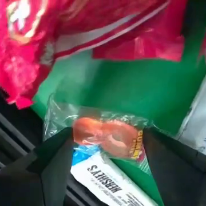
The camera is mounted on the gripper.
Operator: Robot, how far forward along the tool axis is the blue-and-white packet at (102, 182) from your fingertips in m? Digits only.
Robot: 0.013
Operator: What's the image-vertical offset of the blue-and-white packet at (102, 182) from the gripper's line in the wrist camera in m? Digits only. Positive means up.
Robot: -0.046
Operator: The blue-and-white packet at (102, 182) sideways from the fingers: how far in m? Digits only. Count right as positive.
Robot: -0.004
